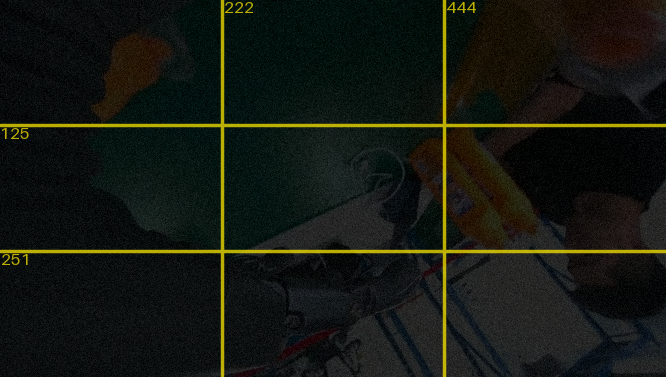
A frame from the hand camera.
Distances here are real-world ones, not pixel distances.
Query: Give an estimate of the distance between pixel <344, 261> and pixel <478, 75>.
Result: 29.0 in
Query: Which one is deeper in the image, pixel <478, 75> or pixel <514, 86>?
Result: pixel <478, 75>
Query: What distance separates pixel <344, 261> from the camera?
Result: 44.5 in
